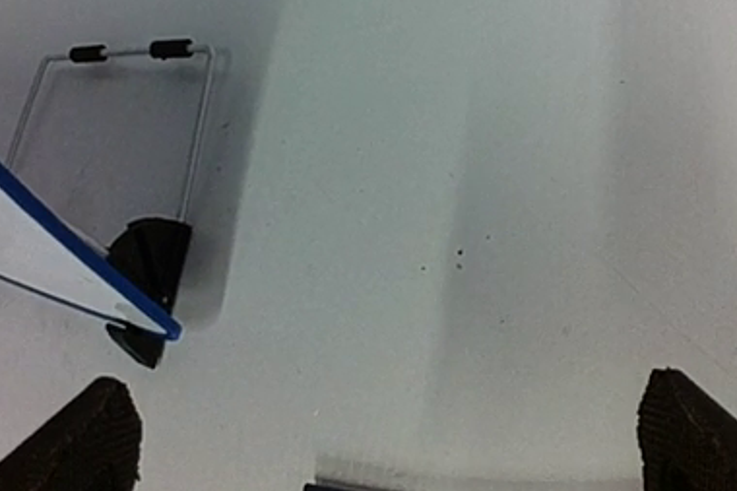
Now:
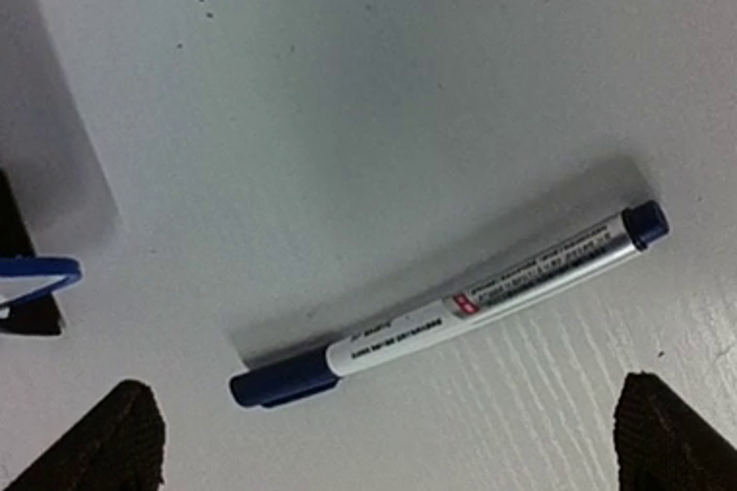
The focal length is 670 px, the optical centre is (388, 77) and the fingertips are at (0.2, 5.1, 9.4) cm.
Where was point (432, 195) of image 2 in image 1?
[537, 449]
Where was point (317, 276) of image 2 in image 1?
[418, 455]
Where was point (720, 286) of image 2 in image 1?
out of view
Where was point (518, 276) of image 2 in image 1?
out of view
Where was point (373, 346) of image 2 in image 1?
out of view
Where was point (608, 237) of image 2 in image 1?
out of view
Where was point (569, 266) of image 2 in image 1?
out of view
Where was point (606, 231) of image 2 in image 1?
out of view
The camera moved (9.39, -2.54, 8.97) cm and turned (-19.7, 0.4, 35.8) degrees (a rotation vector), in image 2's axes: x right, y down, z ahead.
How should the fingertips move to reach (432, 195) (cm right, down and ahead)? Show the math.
Match in image 1: (537, 449)
Lens distortion: too large to triangulate
Estimated depth ≈ 16.9 cm
Right of the camera = (x - centre x) * depth / focal length = (432 - 388) * 16.9 / 670 = 1.1 cm
Down from the camera = (y - centre y) * depth / focal length = (195 - 77) * 16.9 / 670 = 3.0 cm
From the fingertips = (right, down, depth) - fingertips = (1.1, 3.0, 16.9) - (0.2, 5.1, 9.4) = (0.9, -2.1, 7.5) cm
Is that point where the fingertips would close? no
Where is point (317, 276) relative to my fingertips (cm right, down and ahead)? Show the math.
Match in image 1: (418, 455)
Lens distortion: too large to triangulate
Estimated depth ≈ 18.8 cm
Right of the camera ≈ -2.1 cm
Down from the camera ≈ 5.8 cm
From the fingertips = (right, down, depth) - fingertips = (-2.1, 5.8, 18.8) - (0.2, 5.1, 9.4) = (-2.3, 0.7, 9.4) cm
Is that point where the fingertips would close? no
